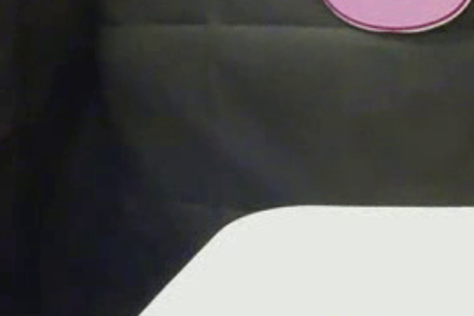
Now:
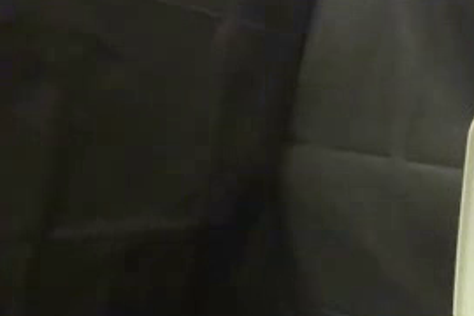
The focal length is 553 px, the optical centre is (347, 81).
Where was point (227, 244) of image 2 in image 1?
[53, 148]
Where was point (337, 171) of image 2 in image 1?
[153, 52]
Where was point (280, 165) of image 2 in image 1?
[94, 56]
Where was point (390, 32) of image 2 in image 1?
out of view
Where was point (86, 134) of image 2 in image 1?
out of view
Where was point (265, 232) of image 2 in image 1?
[93, 129]
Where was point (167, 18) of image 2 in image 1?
out of view
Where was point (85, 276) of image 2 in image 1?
out of view
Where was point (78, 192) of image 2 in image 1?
out of view
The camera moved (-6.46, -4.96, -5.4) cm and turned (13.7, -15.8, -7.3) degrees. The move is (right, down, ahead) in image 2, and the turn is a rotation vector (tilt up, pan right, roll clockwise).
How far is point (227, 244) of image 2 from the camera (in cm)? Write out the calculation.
In image 1: (53, 148)
Lens distortion: too large to triangulate
Depth by eye ≈ 98.5 cm
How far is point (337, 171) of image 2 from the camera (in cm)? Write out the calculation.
In image 1: (153, 52)
Lens distortion: too large to triangulate
Depth by eye ≈ 110.9 cm
